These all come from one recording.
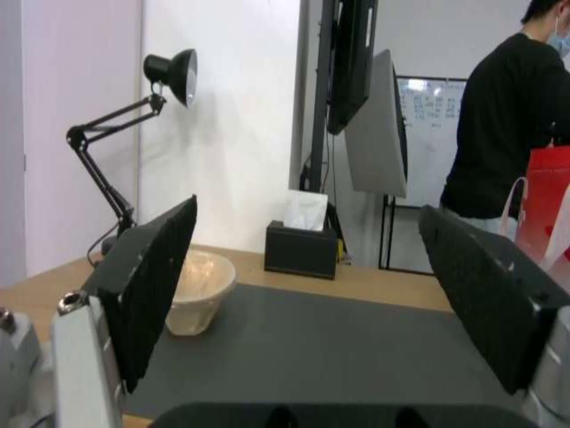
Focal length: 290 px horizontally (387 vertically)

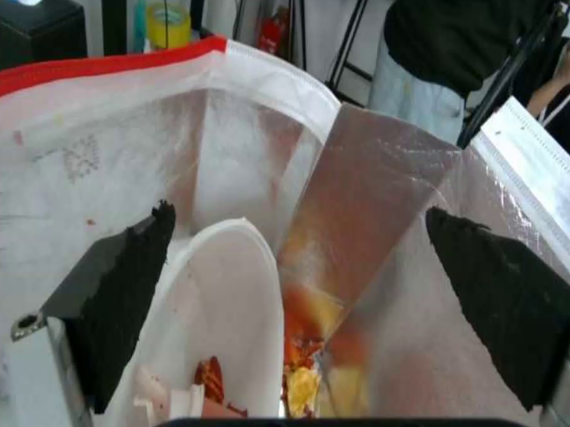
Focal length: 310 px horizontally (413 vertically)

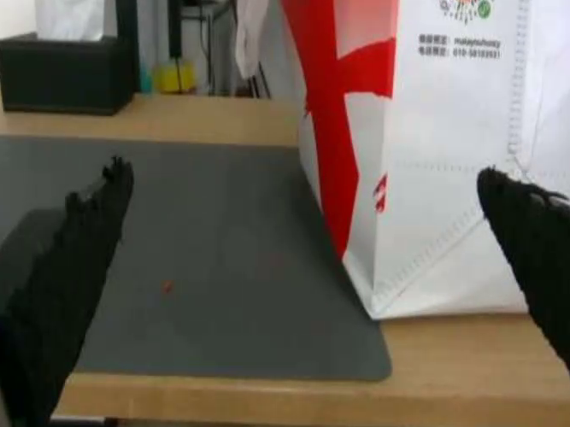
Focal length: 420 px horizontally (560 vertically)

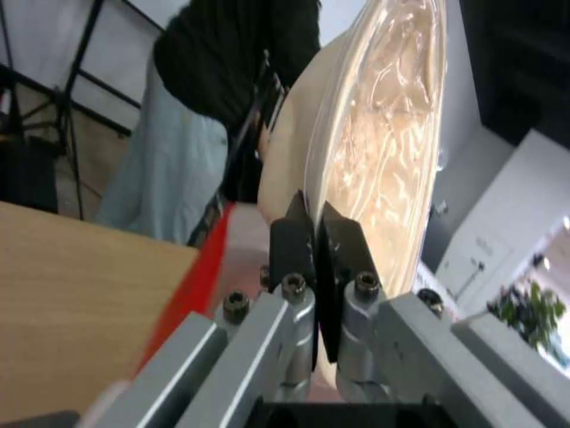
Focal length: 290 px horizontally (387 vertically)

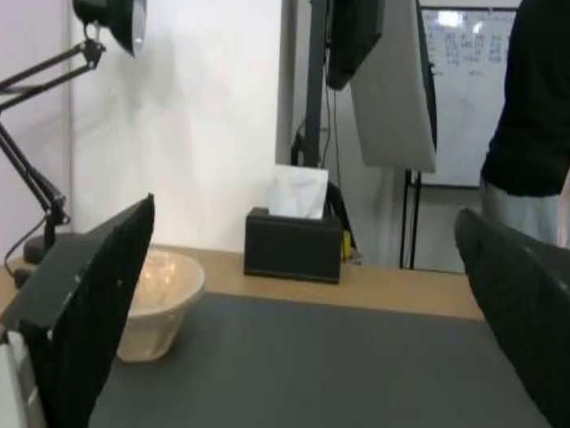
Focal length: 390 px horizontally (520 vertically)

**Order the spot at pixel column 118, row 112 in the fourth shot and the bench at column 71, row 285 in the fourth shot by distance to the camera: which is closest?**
That would be the bench at column 71, row 285 in the fourth shot.

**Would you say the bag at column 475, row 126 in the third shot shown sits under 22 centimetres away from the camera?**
No.

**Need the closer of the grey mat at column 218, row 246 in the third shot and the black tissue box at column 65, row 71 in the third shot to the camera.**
The grey mat is closest.

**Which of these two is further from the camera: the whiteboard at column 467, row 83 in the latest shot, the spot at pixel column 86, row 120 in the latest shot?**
The whiteboard at column 467, row 83 in the latest shot lies farther out.

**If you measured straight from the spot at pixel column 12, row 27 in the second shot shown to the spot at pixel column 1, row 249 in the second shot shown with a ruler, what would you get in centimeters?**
Approximately 47.3 centimetres.

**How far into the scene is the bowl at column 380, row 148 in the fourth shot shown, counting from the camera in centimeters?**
It's roughly 19.1 centimetres from the lens.

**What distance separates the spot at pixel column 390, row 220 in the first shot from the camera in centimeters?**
The camera is 224.3 centimetres from the spot at pixel column 390, row 220 in the first shot.

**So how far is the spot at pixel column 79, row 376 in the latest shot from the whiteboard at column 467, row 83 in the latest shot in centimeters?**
About 294.8 centimetres.

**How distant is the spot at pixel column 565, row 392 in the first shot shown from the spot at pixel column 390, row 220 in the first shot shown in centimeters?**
Best guess: 230.3 centimetres.

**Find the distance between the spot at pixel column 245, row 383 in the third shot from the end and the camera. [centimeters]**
Around 29.1 centimetres.

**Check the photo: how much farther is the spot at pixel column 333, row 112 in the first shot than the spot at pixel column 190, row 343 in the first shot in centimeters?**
My estimate is 64.4 centimetres.

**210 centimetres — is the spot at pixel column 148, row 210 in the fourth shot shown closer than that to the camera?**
Yes.

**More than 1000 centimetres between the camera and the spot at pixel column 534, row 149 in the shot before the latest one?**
No.

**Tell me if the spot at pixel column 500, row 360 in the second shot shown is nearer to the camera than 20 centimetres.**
Yes.

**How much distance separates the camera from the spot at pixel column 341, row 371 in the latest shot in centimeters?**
Roughly 48.8 centimetres from the viewpoint.

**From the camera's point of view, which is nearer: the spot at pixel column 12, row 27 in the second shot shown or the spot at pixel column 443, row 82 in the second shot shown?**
The spot at pixel column 12, row 27 in the second shot shown is closer.

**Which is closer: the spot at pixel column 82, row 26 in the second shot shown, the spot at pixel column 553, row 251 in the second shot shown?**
It looks like the spot at pixel column 553, row 251 in the second shot shown is nearer.

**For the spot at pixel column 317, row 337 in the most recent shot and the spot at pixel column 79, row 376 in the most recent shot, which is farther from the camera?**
That would be the spot at pixel column 317, row 337 in the most recent shot.

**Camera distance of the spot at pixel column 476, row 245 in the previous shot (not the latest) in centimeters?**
Around 514.6 centimetres.

